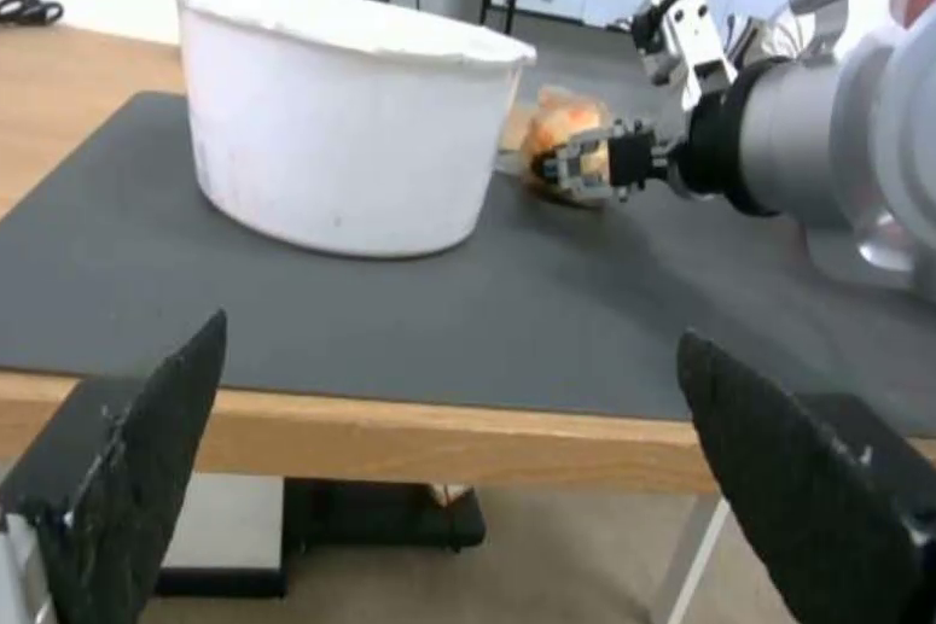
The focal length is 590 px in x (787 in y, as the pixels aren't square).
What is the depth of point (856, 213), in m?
0.273
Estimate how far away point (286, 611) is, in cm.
113.8
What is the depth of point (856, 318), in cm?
42.6
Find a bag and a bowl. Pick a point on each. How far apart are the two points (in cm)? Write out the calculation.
Bag: pixel (562, 121), depth ≈ 47.4 cm
Bowl: pixel (344, 143), depth ≈ 31.2 cm
Offset in the image plane ≈ 16.9 cm
Depth offset = 47.4 - 31.2 = 16.2 cm
Total distance = sqrt(offset in the image plane^2 + depth offset^2) = sqrt(16.9^2 + 16.2^2) = 23.4 cm
